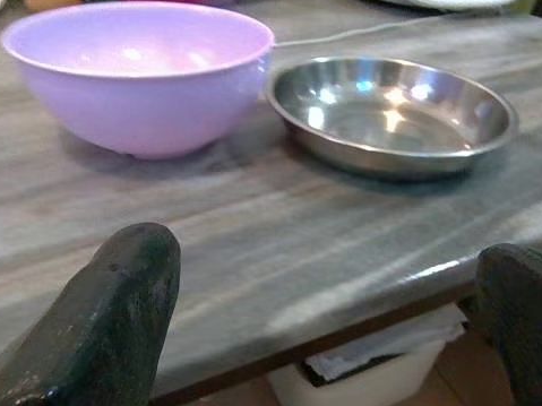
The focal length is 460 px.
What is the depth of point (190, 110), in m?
0.23
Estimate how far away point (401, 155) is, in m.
0.24
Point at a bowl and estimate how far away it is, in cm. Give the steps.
Pixel: (191, 89)
Endpoints: (21, 74), (263, 85)
Span in the image = sqrt((263 - 21)^2 + (85 - 74)^2) = 242 px
Real span ≈ 11.9 cm
Distance from the camera = focal length * real span / span in the image = 460 * 11.9 / 242 = 22.6 cm
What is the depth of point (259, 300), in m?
0.19
